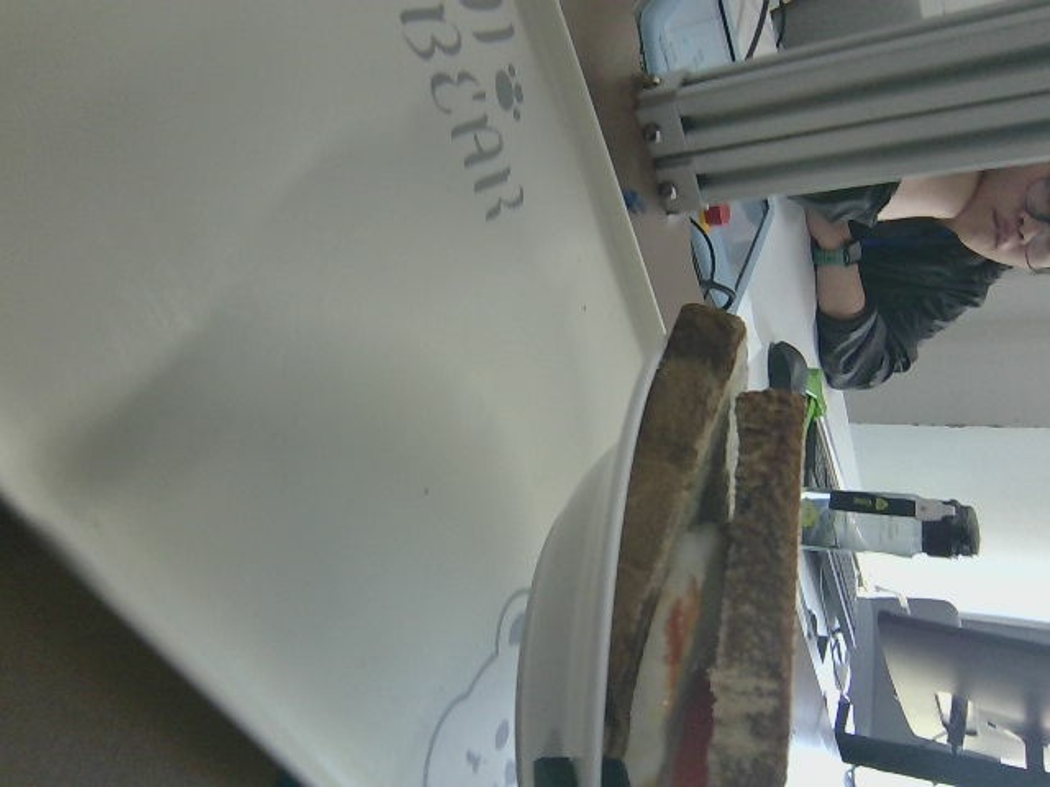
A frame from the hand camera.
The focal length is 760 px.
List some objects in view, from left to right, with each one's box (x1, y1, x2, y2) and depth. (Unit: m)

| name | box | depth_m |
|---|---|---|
| white bear tray | [0, 0, 663, 787] | 0.218 |
| clear bottle | [801, 490, 979, 557] | 0.856 |

